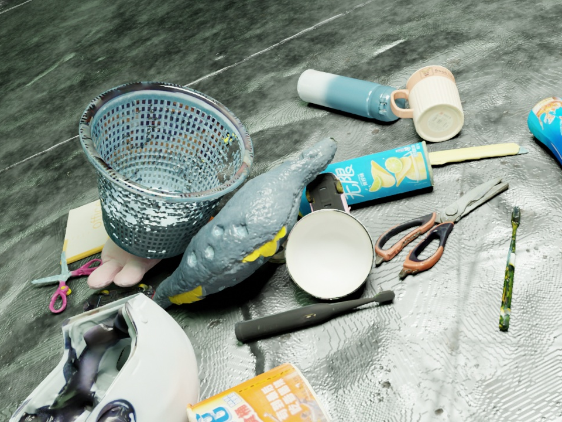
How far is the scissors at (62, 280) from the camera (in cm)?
88.7
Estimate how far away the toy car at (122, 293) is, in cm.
79.9
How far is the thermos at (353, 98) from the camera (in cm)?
99.7
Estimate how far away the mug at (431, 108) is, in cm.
88.8
